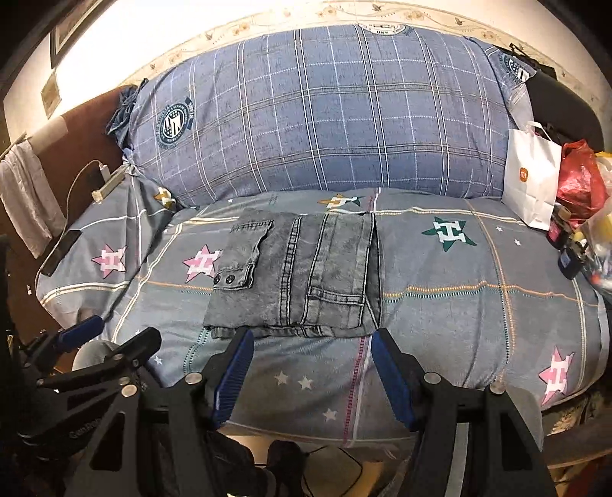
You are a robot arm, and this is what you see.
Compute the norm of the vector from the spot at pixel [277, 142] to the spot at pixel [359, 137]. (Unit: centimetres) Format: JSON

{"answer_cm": 19.9}

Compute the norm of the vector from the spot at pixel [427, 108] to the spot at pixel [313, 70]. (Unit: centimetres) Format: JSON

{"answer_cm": 28.6}

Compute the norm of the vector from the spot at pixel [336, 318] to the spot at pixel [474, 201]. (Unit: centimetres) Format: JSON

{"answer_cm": 48.9}

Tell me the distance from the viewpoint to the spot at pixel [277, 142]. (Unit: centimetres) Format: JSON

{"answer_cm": 51.5}

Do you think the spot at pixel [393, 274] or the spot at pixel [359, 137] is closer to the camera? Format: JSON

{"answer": "spot at pixel [393, 274]"}

